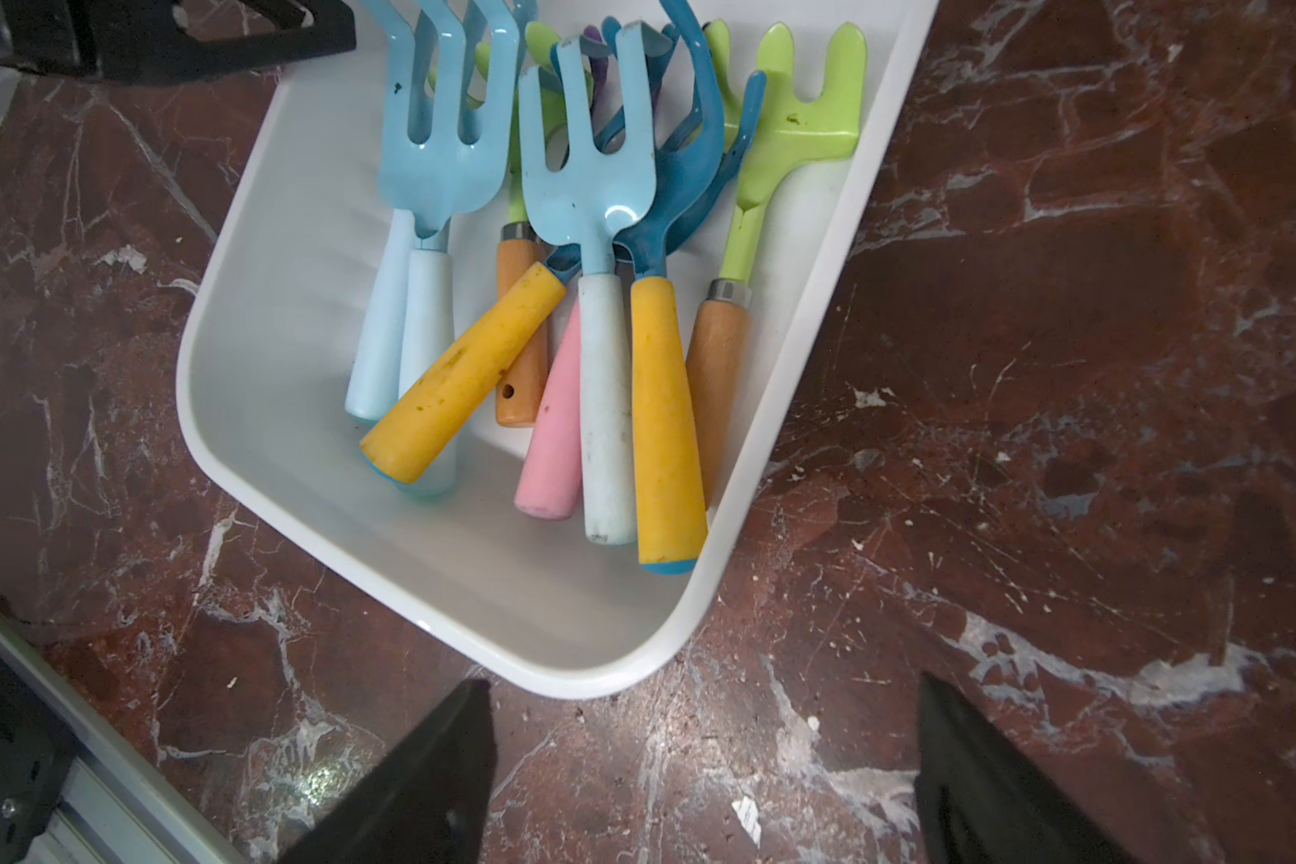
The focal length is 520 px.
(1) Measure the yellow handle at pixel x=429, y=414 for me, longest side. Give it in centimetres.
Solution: 9.9
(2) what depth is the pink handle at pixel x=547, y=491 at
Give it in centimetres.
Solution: 21.6
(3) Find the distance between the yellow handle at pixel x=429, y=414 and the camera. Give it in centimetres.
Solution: 20.6
